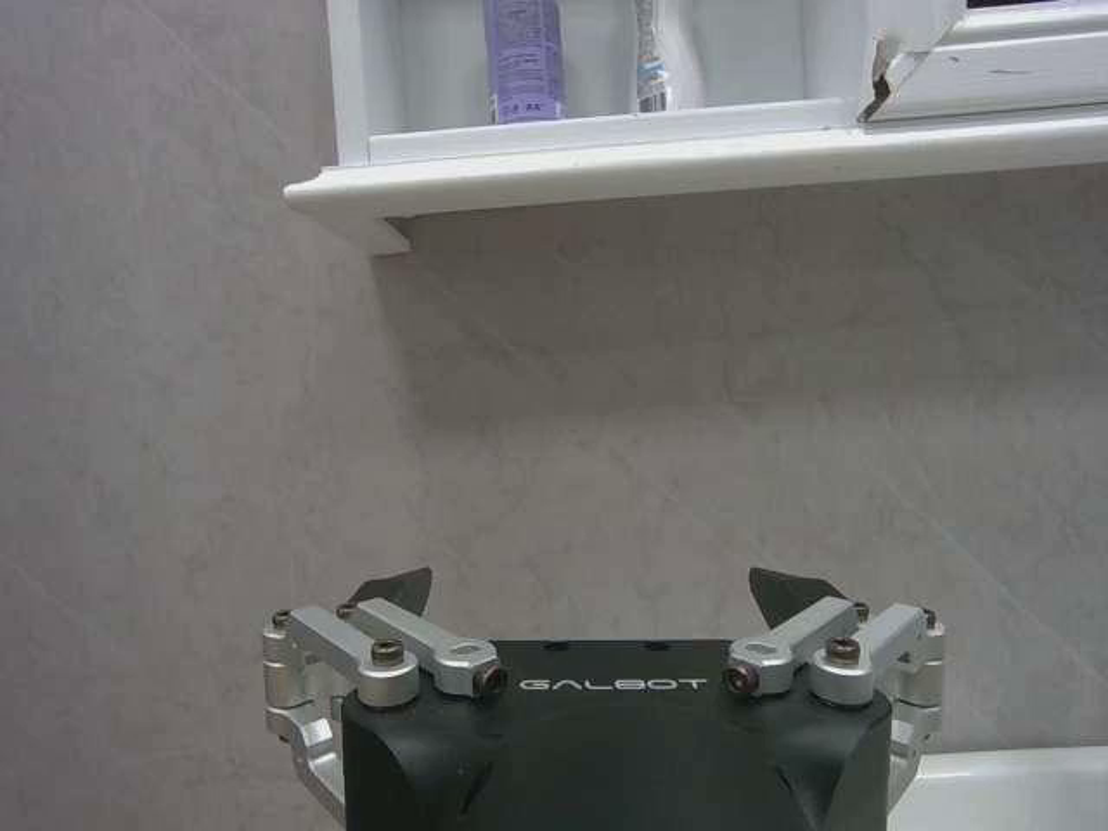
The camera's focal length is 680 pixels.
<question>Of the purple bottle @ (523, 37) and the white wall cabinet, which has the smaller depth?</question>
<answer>the purple bottle</answer>
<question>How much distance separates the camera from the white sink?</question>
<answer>approx. 440mm</answer>
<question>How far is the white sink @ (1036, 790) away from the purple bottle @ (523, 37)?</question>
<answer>approx. 567mm</answer>
